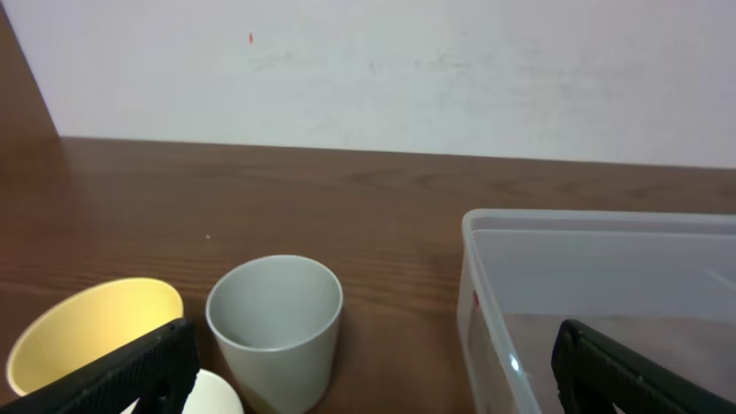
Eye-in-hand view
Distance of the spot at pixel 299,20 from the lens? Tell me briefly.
The spot at pixel 299,20 sits about 502 millimeters away.
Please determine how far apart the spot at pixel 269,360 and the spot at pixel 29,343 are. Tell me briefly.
approx 125 millimeters
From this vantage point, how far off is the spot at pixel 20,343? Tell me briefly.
Looks like 192 millimeters.
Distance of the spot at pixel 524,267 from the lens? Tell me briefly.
The spot at pixel 524,267 sits about 300 millimeters away.
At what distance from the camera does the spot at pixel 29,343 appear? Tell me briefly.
195 millimeters, roughly.
